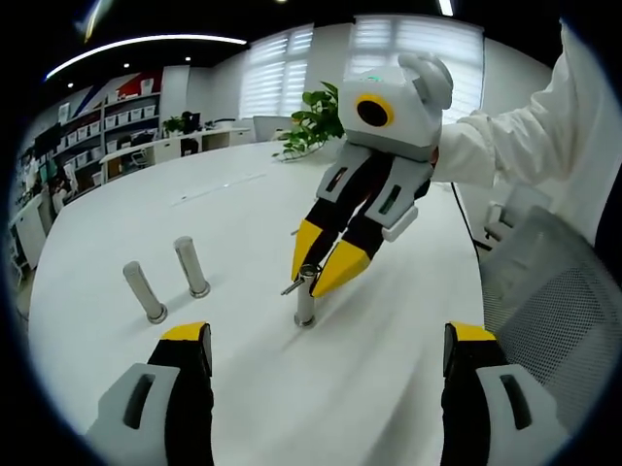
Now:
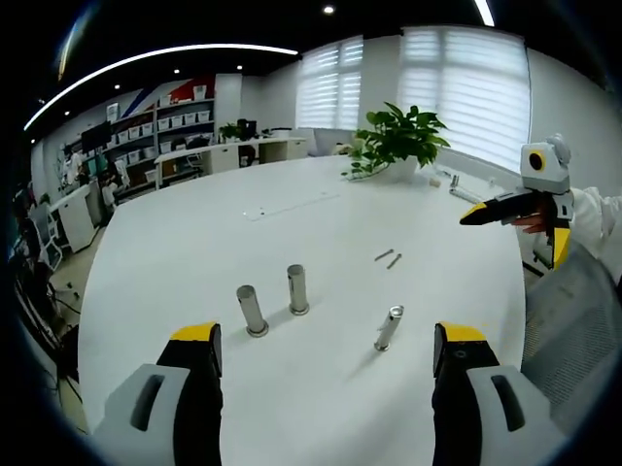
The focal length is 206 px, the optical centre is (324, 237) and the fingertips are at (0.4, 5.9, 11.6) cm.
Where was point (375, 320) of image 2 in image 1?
[281, 287]
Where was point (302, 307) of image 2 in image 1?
[201, 288]
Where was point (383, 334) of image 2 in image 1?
[301, 305]
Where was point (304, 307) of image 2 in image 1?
[203, 288]
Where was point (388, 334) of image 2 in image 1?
[307, 304]
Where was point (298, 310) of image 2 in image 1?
[197, 291]
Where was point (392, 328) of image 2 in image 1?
[307, 294]
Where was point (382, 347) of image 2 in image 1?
[305, 322]
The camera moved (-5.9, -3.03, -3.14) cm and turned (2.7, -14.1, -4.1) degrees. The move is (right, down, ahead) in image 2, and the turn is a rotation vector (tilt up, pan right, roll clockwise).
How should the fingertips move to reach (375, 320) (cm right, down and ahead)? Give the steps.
In image 1: (281, 287)
Lens distortion: too large to triangulate
Depth ~ 23.6 cm
Right of the camera ~ 6.4 cm
Down from the camera ~ 10.4 cm
Offset = (right, down, depth) - fingertips = (6.4, 10.4, 23.6) - (0.4, 5.9, 11.6) = (6.0, 4.5, 12.0) cm
Between the fingers? no
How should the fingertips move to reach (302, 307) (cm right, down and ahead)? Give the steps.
In image 1: (201, 288)
Lens distortion: too large to triangulate
Depth ~ 23.9 cm
Right of the camera ~ -2.6 cm
Down from the camera ~ 8.5 cm
Offset = (right, down, depth) - fingertips = (-2.6, 8.5, 23.9) - (0.4, 5.9, 11.6) = (-3.0, 2.6, 12.3) cm
Between the fingers? no
